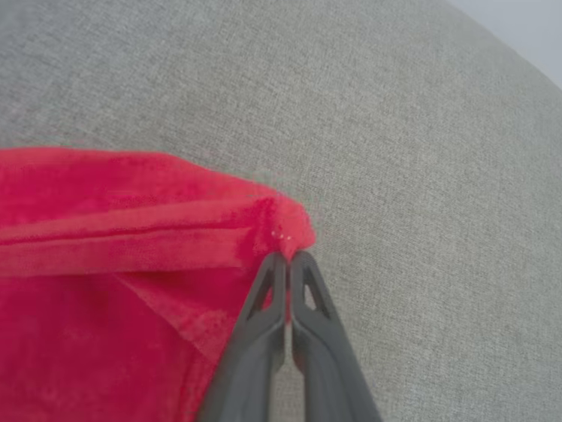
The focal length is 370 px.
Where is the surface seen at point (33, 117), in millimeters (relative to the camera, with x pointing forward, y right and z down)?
(139, -88, -33)

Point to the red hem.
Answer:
[277, 220]

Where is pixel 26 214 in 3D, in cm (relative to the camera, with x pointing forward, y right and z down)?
(12.5, -8.3, 0.1)

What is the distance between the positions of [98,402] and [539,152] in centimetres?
32.2

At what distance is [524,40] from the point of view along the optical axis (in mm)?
430

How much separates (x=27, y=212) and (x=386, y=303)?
0.488 feet

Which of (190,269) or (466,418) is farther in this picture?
(466,418)

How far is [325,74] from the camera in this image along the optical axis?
201mm

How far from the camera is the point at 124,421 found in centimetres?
11.7

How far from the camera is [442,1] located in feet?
0.962

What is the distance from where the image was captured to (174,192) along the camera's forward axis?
0.143 meters

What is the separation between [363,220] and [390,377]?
0.076 meters

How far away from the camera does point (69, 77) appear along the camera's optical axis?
148 mm

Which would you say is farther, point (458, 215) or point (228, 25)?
point (458, 215)

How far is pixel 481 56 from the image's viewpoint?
28.4cm

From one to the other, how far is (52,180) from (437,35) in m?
0.256

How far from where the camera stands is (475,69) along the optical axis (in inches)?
10.64
